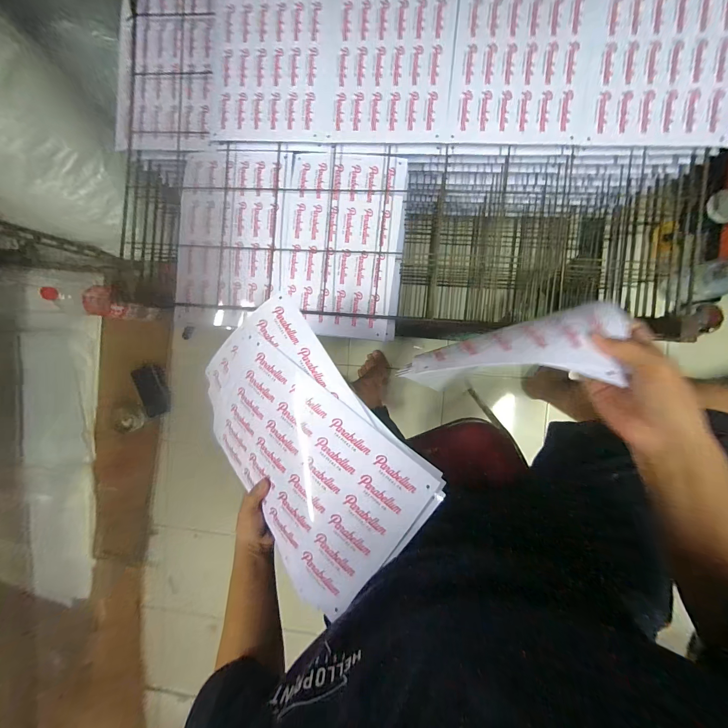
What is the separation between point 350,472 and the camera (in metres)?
0.42

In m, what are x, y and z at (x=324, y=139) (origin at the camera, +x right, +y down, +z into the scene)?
(-0.070, -0.403, 0.574)

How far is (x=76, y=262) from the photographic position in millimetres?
1056

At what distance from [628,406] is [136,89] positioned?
93.7 cm

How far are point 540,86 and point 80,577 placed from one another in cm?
190.0

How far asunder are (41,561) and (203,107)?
1.52 metres

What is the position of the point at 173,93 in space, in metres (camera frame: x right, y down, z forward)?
(-0.362, -0.514, 0.608)

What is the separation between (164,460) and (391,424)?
3.133ft

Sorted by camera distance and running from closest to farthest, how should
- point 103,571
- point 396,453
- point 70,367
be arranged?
1. point 396,453
2. point 70,367
3. point 103,571

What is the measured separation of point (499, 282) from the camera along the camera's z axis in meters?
0.89

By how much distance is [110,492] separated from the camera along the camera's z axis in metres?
1.16

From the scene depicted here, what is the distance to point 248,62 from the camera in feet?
1.88

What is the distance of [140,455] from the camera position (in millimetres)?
1235

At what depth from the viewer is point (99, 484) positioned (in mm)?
1122

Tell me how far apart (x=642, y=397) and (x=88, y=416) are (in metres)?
1.41

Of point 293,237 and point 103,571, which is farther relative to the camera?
point 103,571

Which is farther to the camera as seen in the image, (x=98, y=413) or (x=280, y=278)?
(x=98, y=413)

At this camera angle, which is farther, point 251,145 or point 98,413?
point 98,413

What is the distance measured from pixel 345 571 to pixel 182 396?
0.93m

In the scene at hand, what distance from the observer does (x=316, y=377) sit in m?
0.44

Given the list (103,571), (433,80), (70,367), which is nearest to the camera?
(433,80)

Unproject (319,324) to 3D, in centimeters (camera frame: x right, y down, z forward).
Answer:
(-8.4, -7.4, 59.9)

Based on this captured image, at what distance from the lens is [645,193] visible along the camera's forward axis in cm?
59.9
